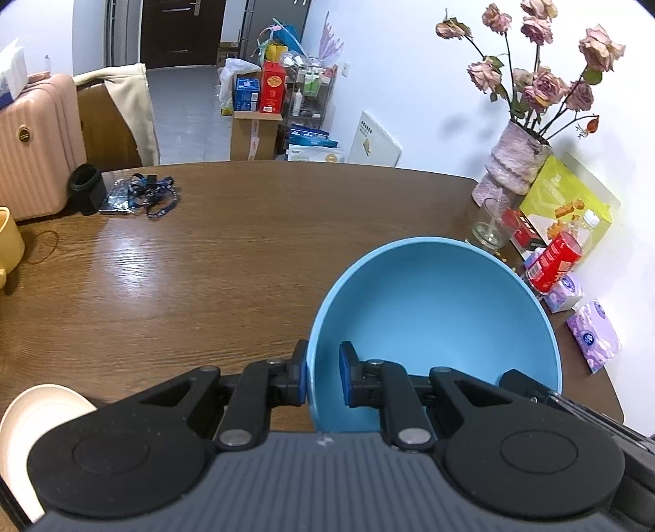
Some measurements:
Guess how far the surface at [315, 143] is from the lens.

171.3 centimeters.

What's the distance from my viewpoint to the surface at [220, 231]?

45.5 centimeters.

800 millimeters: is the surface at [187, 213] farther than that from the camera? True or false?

False.

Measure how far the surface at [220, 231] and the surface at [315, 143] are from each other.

144.5 centimeters.

